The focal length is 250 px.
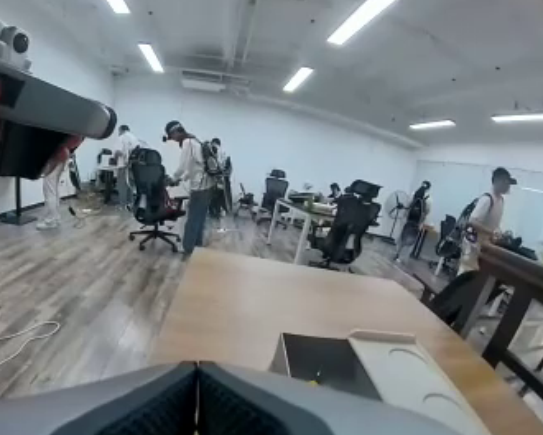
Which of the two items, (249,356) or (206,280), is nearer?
(249,356)

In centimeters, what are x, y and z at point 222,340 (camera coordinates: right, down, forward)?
(-7.8, 21.9, 40.7)

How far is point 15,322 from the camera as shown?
2.883ft

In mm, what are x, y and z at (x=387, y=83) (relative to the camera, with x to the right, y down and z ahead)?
(2521, -2756, 4988)

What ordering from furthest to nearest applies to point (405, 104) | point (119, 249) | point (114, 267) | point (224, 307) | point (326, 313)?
point (405, 104) > point (119, 249) > point (114, 267) > point (326, 313) > point (224, 307)

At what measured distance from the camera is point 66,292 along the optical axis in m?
1.347

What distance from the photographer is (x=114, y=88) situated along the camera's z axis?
4551mm

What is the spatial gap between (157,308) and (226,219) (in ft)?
11.255

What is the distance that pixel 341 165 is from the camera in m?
5.800

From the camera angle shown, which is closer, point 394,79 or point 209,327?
point 209,327

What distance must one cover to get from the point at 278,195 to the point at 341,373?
4855 mm

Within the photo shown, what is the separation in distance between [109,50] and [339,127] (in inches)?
200.92

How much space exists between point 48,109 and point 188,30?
479.2 centimetres

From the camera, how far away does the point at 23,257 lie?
4.968ft

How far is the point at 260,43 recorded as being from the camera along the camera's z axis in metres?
4.078

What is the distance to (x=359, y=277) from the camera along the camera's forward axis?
95.3cm

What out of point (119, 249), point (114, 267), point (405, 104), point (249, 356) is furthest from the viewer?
point (405, 104)

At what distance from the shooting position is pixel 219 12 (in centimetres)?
315.9

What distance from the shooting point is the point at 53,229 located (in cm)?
229.0

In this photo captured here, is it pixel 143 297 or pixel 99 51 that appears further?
pixel 99 51

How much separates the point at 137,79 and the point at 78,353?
5.711 m

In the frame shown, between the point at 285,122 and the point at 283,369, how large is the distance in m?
5.640

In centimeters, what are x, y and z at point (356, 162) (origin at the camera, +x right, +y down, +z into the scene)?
(197.1, -126.1, 586.7)
